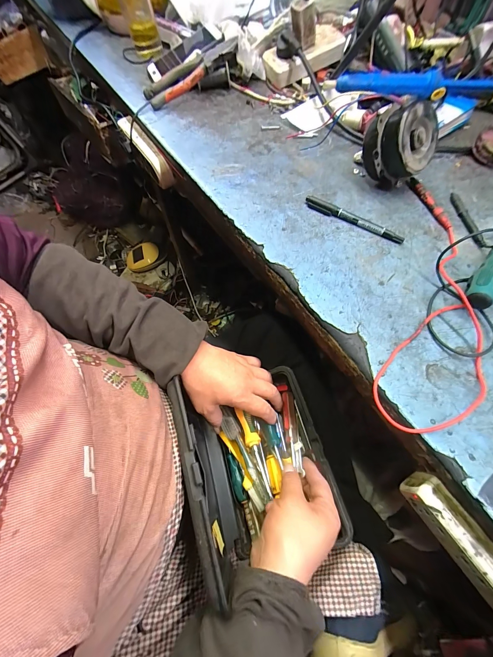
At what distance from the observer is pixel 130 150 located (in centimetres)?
52.6

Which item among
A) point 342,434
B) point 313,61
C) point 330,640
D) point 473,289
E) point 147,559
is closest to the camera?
point 147,559

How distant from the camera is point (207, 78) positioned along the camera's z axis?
1.649 ft

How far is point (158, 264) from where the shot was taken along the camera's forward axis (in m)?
1.214

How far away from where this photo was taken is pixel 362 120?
0.430m

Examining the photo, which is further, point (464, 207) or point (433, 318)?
point (464, 207)

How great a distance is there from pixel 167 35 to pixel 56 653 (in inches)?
34.47

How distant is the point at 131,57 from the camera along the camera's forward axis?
591 millimetres

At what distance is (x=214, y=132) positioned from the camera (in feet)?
1.505

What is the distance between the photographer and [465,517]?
0.238 meters

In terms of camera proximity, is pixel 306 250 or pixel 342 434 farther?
pixel 342 434

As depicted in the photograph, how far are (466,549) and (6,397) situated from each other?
0.373 meters

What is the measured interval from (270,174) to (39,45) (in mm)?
1217

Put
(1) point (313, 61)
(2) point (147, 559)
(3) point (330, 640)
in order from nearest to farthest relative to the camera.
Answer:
(2) point (147, 559)
(3) point (330, 640)
(1) point (313, 61)

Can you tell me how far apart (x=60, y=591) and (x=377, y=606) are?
351mm

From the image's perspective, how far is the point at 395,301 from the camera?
304mm

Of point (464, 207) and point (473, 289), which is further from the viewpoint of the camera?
point (464, 207)

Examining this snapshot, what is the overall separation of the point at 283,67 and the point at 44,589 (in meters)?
0.746

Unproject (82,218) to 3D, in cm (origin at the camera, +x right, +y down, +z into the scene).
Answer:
(-91.0, -61.2, 148.7)

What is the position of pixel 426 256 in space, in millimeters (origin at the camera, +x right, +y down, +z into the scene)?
(224, -89, 334)

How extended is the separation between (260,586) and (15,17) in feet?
5.418

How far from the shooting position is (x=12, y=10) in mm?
901

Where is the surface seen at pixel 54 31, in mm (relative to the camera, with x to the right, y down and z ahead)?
(-504, -779, 705)
